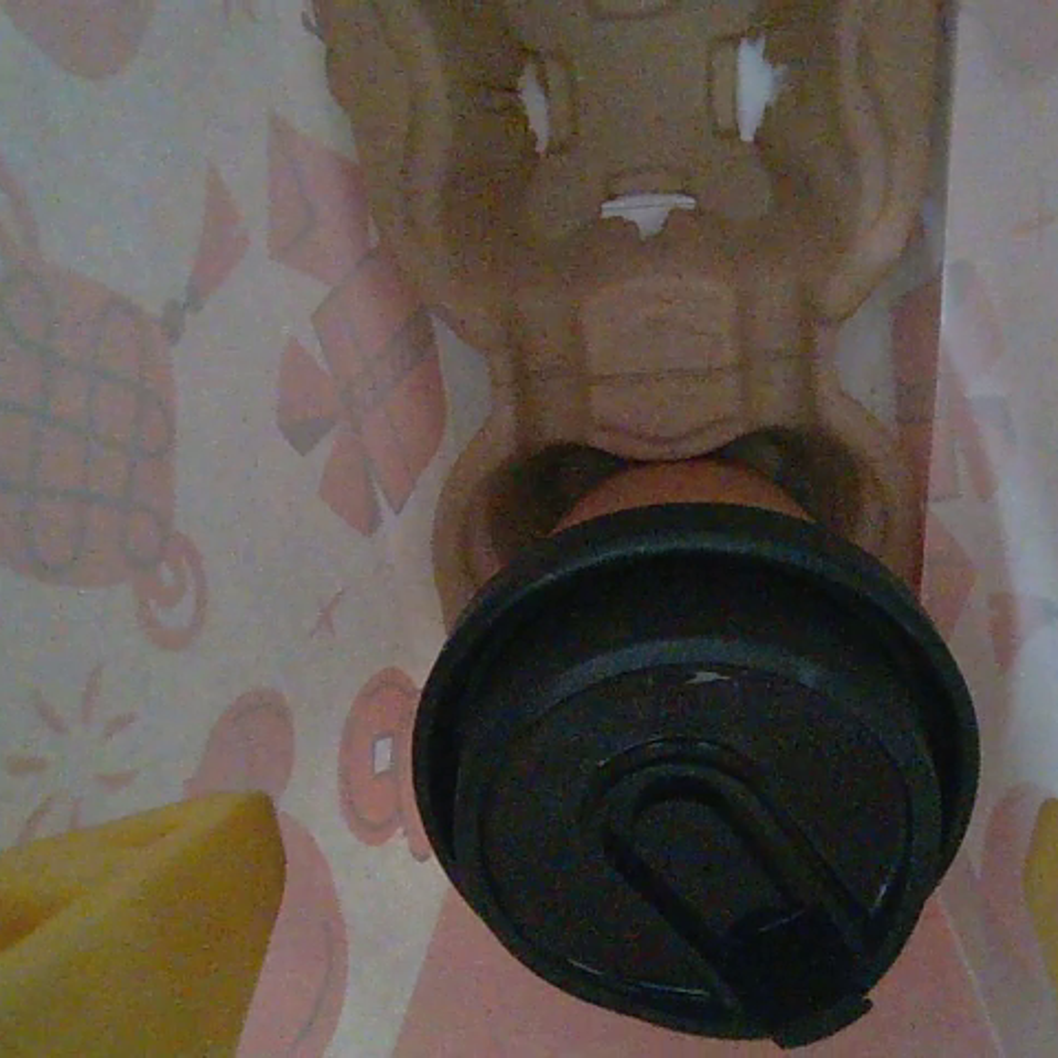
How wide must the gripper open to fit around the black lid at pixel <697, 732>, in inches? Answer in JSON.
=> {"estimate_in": 3.1}
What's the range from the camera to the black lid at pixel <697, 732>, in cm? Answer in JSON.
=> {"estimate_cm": 11.7}
